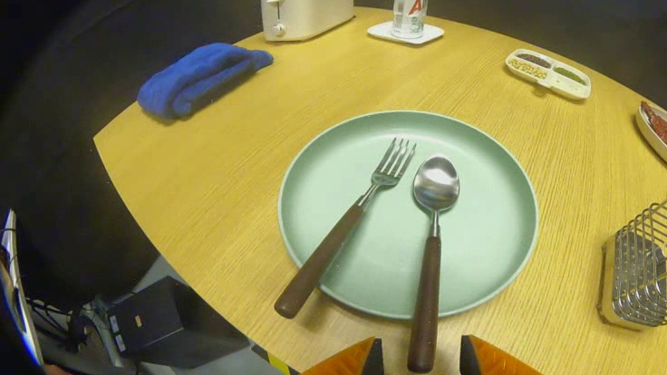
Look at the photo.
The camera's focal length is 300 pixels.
The z-distance from the camera to the surface at [293, 313] is 5.8in.
The z-distance from the camera to the surface at [607, 307] is 5.0in.
The surface at [546, 105] sits 12.9in from the camera.
In this image, the depth of the surface at [449, 27] is roughly 23.0in.
Measured from the camera, the surface at [581, 67] is 17.6in away.
